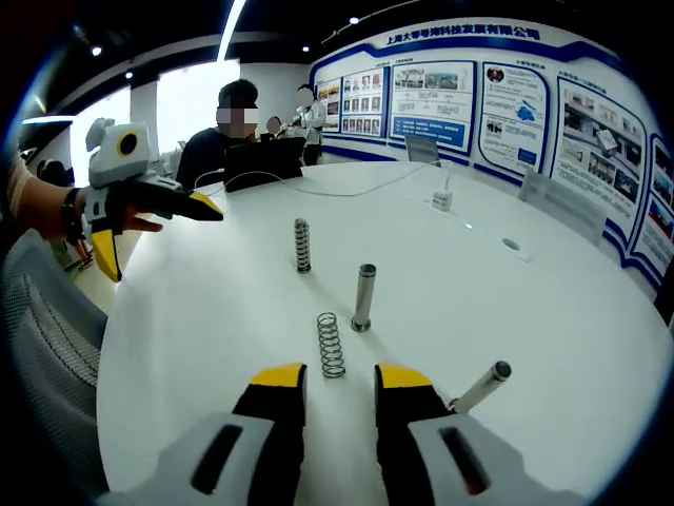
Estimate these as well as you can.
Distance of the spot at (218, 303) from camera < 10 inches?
Yes
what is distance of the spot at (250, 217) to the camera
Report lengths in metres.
0.359 metres.
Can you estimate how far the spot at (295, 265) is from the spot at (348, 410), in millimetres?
About 167 millimetres apart.
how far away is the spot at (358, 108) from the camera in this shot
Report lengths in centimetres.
I'd say 272.5 centimetres.
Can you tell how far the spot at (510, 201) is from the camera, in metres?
Close to 0.602 metres.
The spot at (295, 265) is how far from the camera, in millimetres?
Somewhere near 246 millimetres.
